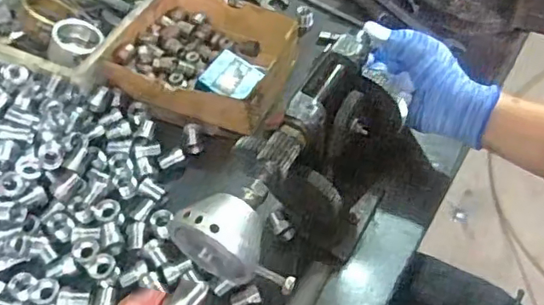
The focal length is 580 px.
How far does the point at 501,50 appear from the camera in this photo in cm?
64.4

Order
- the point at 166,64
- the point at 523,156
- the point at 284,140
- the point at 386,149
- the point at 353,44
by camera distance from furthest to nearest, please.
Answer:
1. the point at 166,64
2. the point at 386,149
3. the point at 523,156
4. the point at 353,44
5. the point at 284,140

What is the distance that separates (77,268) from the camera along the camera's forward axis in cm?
48.8

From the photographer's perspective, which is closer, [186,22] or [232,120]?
[232,120]

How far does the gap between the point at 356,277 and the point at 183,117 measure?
0.797 ft

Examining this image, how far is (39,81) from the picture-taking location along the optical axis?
583mm

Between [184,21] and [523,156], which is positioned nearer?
[523,156]

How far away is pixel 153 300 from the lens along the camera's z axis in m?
0.297

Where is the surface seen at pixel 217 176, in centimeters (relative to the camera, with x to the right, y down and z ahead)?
(-4.9, 2.2, 55.0)

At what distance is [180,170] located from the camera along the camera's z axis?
21.81 inches

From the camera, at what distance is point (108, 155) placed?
1.841 ft

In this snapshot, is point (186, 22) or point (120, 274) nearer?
point (120, 274)

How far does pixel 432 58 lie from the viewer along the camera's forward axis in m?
0.487

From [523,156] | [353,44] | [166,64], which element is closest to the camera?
[353,44]

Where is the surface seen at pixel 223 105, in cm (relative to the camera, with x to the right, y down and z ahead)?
(-4.5, -4.5, 55.3)

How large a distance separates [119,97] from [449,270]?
0.397 meters

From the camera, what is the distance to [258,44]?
25.31 inches

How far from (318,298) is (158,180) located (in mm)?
184

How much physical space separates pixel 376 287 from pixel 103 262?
223 millimetres

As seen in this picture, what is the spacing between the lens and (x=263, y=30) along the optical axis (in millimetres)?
631

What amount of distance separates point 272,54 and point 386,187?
0.676 feet

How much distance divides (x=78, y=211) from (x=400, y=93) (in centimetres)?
29.9

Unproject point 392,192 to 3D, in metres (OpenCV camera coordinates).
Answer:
(0.114, 0.038, 0.536)
